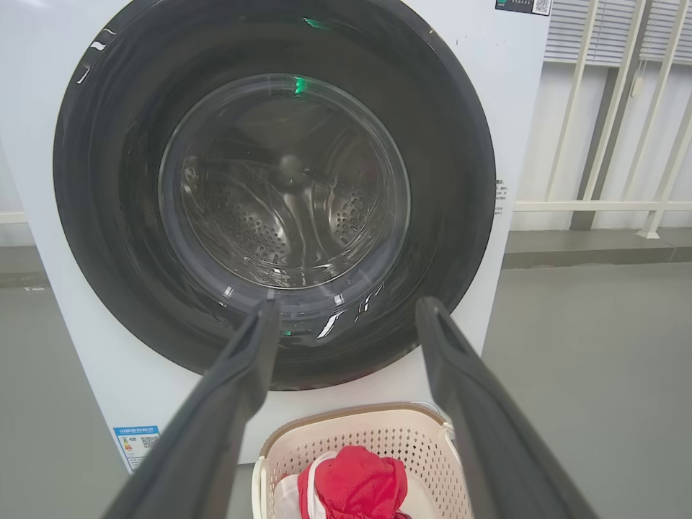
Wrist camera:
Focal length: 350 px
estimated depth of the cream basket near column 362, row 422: 580mm
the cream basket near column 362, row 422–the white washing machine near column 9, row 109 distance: 607mm
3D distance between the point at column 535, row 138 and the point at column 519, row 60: 1174mm
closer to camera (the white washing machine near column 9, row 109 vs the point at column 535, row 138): the white washing machine near column 9, row 109
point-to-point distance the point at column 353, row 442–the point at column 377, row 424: 50mm
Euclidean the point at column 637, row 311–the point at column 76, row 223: 1412mm
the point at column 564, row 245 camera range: 1512mm
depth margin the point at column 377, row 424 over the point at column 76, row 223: 215mm
